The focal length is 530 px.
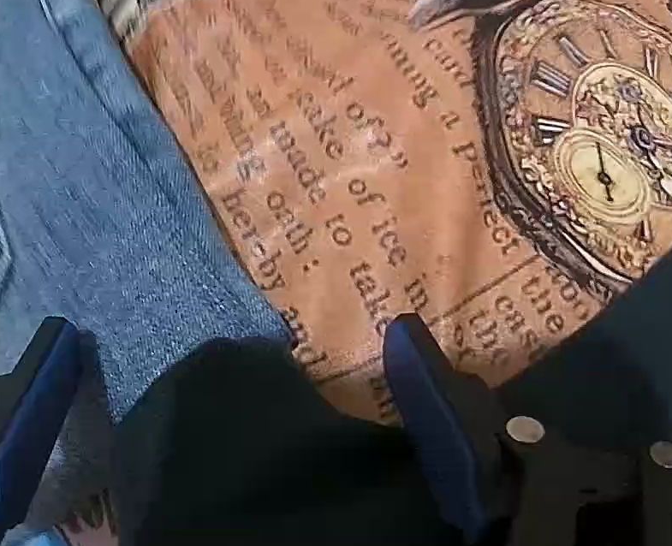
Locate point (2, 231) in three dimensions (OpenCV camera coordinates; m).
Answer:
(-0.091, -0.009, 0.123)

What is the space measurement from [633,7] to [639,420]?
6.45 inches

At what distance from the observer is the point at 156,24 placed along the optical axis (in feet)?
0.558

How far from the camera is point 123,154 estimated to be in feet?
0.395

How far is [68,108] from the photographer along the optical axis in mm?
126

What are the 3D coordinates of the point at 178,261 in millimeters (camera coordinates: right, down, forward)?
(-34, -2, 111)

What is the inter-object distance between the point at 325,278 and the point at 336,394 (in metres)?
0.028

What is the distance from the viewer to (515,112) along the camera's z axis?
14.6 cm

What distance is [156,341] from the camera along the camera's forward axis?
4.25 inches

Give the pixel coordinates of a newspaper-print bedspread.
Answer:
(402, 119)

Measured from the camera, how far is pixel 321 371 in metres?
0.121

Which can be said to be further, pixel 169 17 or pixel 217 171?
pixel 169 17

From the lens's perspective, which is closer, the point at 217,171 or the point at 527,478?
the point at 527,478

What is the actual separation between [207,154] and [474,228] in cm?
7.9

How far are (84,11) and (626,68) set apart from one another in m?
0.192

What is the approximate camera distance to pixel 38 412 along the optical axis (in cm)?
8.0

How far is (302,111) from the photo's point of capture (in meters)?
0.149

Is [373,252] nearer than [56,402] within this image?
No
